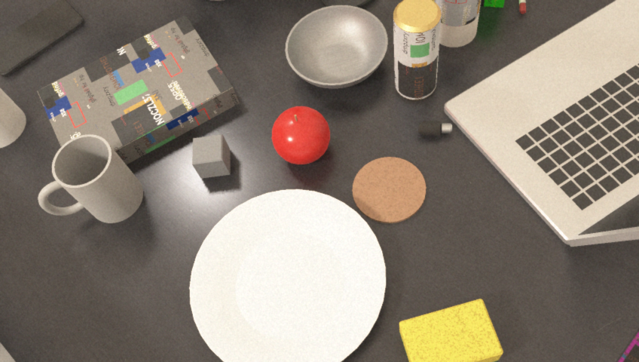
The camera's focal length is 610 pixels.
[request] Can you tell how far the block at pixel (211, 156) is from the camera? No need to be exact.
[reply] 73 cm
[request] What's the range from the camera to the mug at pixel (97, 194)? No need to be exact.
[reply] 69 cm
[request] Please tell me the depth of the bowl at pixel (336, 46) as seen from the camera. No need to be exact.
[reply] 83 cm
[request] Is the plug at pixel (434, 128) less than 200 cm away from where the picture was taken? (yes/no)
[reply] yes
[request] Need the camera-distance difference: the spot at (575, 30) minus the spot at (439, 288). No need to be exact.
[reply] 13 cm
[request] depth of the spot at (637, 320)
No need to be exact.
[reply] 62 cm
